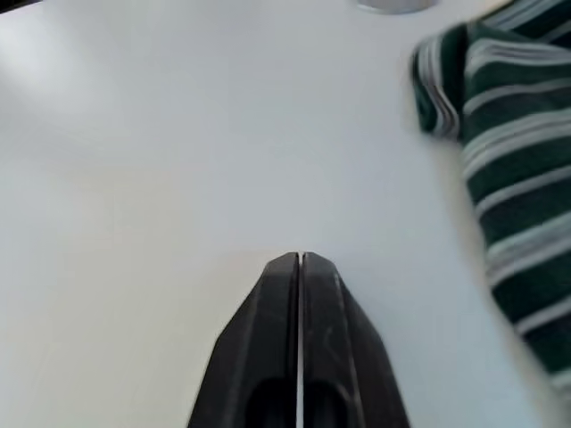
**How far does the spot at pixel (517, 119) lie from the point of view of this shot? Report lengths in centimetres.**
About 11.9 cm.

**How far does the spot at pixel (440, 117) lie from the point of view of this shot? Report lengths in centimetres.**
About 13.6 cm.

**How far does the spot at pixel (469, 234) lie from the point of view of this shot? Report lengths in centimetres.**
About 11.8 cm.

